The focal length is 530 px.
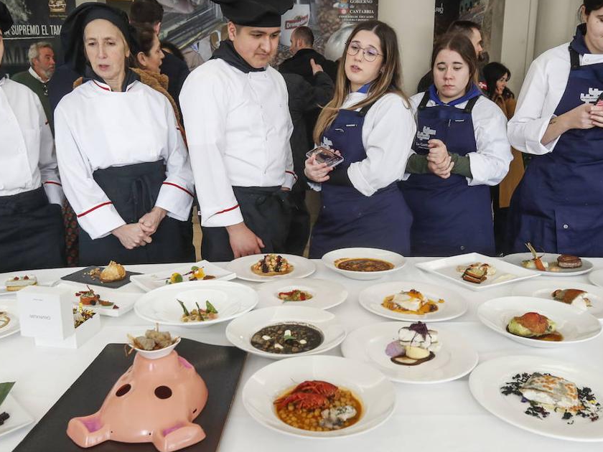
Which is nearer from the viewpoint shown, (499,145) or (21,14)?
(499,145)

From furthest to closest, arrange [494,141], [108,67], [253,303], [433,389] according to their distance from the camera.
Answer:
[494,141] → [108,67] → [253,303] → [433,389]

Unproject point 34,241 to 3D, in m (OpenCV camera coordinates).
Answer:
(-1.16, 0.07, 2.25)

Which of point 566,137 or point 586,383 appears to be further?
point 566,137

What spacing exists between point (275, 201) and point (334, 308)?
0.96 meters

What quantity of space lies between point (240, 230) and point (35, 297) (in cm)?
108

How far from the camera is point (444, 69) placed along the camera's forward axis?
99.8 inches

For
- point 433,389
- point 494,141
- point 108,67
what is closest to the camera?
point 433,389

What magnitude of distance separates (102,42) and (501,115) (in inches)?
72.7

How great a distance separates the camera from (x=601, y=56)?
2231 mm

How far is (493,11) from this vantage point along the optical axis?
24.2 feet

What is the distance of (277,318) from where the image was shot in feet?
4.58

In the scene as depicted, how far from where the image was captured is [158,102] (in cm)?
235

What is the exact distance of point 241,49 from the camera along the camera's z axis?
7.44 ft

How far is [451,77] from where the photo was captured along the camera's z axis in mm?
2529

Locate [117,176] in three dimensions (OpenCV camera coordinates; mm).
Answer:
(-783, -209, 2214)

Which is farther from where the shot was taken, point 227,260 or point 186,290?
point 227,260

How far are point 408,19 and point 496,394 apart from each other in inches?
147

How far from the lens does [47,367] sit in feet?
3.93

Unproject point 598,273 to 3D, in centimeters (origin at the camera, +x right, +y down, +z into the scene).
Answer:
(98, 16, 178)

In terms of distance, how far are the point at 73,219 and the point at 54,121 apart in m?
0.76

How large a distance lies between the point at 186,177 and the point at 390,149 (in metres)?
0.92

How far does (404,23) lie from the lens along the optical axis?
4216mm
